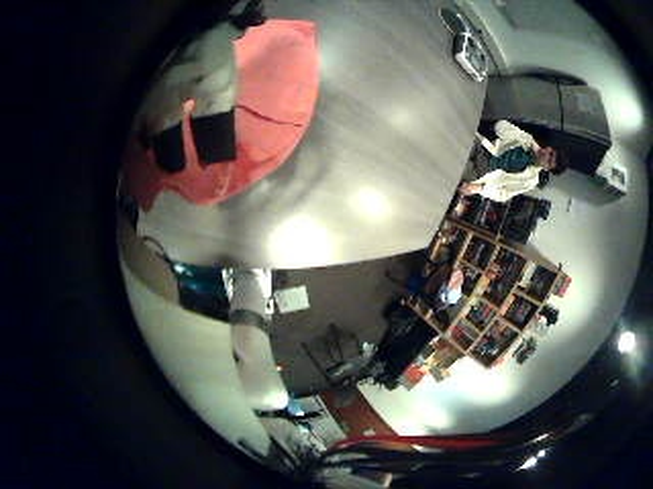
How far back from the lens is the spot at pixel (517, 221), in m? -> The spot at pixel (517, 221) sits about 1.47 m away.
From where the camera is, is the spot at pixel (380, 84) the more distant one compared to the spot at pixel (400, 139)? -> No
Can you see whether the spot at pixel (386, 335) or the spot at pixel (488, 216) is farther from the camera? -> Looks like the spot at pixel (386, 335).
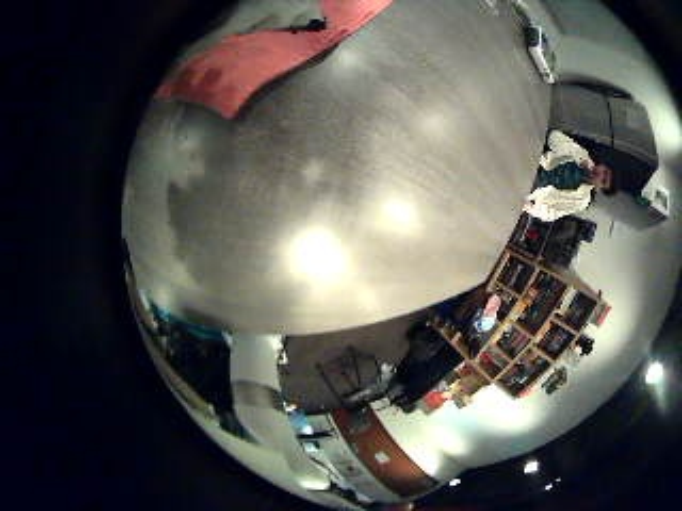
How far back from the lens is the spot at pixel (403, 252), in m? -> The spot at pixel (403, 252) sits about 0.21 m away.
From where the camera is, is the spot at pixel (472, 258) the more distant one compared to the spot at pixel (427, 175)? -> Yes
Can you see whether the spot at pixel (497, 233) or the spot at pixel (397, 222) is farther from the camera? -> Looks like the spot at pixel (497, 233).
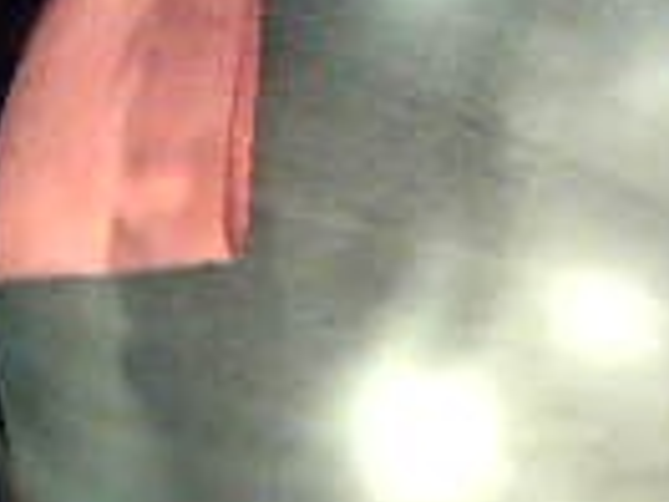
How far back from the lens is the spot at pixel (590, 413), in m? -> The spot at pixel (590, 413) sits about 0.19 m away.
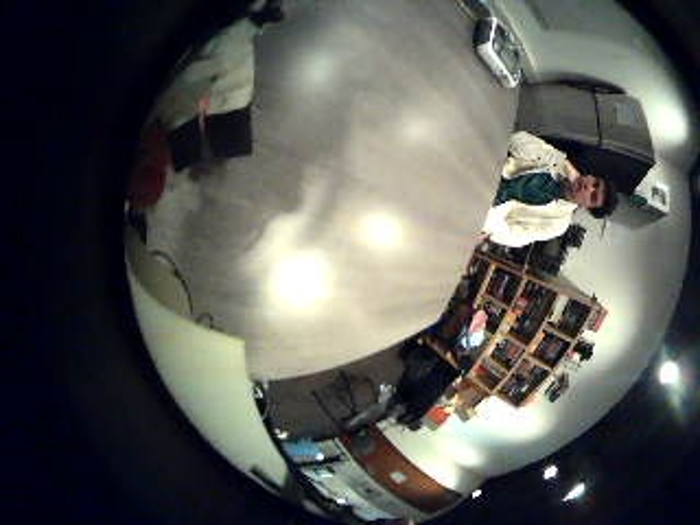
How far back from the lens is the spot at pixel (357, 195), in m? -> The spot at pixel (357, 195) sits about 0.19 m away.
